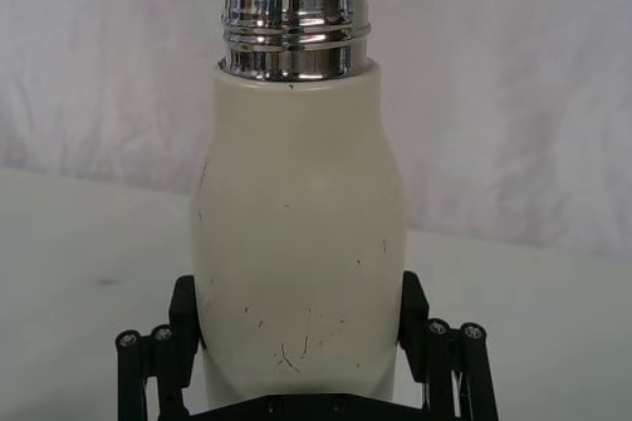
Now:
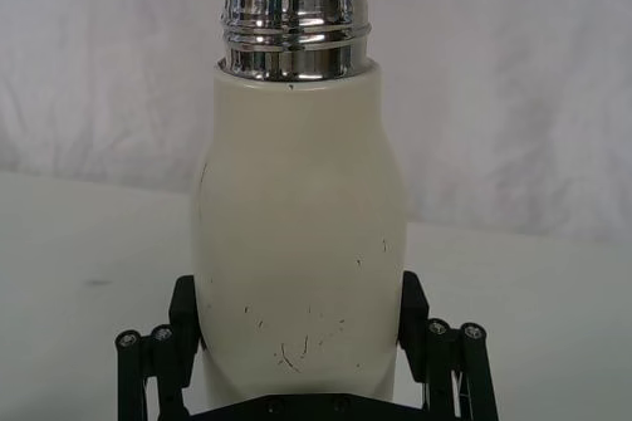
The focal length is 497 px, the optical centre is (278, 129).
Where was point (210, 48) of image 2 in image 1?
[219, 53]
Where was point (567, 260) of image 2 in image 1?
[564, 273]
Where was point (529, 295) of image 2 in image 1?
[527, 307]
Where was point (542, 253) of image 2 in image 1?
[540, 265]
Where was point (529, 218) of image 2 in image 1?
[528, 229]
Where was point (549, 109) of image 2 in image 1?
[551, 124]
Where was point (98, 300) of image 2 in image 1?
[105, 300]
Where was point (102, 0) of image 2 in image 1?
[113, 3]
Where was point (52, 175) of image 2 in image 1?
[58, 173]
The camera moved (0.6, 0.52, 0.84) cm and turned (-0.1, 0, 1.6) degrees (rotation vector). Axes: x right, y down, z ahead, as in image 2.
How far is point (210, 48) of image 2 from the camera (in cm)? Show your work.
In image 1: (219, 53)
Lens distortion: small
Without the rotation = (219, 53) rotated by (0.1, 0, -1.6) degrees = (217, 54)
Disparity in x = 217 - 210 = 7 px, too small to triangulate
Depth ≈ 53.9 cm
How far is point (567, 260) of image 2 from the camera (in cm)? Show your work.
In image 1: (564, 273)
Lens distortion: small
Without the rotation = (564, 273) rotated by (0.1, 0, -1.6) degrees = (568, 264)
Disparity in y = 264 - 260 = 4 px, too small to triangulate
Depth ≈ 39.9 cm
